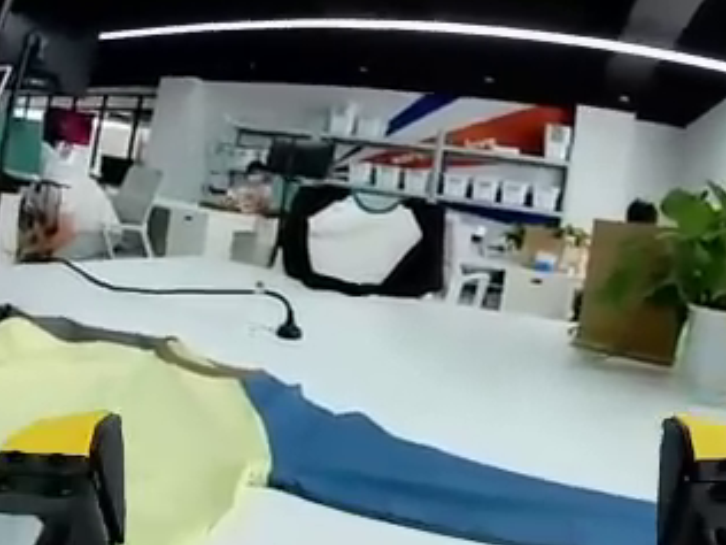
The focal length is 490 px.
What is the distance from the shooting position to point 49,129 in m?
4.171

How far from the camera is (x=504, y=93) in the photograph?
16.867 ft

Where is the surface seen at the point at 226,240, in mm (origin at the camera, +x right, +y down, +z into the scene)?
(-1132, -247, 3901)

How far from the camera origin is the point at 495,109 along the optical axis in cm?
516.1

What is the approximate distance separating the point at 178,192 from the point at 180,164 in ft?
1.210

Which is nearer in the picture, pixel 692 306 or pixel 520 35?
pixel 692 306

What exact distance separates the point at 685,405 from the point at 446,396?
33.9 centimetres

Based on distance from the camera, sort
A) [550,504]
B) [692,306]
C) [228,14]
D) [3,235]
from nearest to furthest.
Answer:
[550,504]
[692,306]
[3,235]
[228,14]

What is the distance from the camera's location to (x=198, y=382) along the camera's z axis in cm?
46.1

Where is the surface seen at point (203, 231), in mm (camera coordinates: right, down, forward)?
(-1244, -296, 3623)

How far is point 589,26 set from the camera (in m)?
3.465

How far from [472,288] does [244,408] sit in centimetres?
272.2

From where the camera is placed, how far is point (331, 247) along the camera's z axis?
135.9 centimetres

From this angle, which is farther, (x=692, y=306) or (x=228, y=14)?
(x=228, y=14)

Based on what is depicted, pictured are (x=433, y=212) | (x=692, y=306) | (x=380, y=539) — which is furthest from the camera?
(x=433, y=212)

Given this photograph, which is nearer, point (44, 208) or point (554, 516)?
point (554, 516)

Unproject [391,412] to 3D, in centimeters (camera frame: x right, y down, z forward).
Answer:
(2.8, 14.6, 48.7)

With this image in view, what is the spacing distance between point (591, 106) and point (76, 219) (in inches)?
202.58

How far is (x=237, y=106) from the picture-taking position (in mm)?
5882

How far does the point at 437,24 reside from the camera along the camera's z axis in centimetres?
367.0

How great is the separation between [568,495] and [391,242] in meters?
1.049

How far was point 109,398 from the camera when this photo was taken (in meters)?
0.377

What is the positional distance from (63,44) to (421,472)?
2399mm
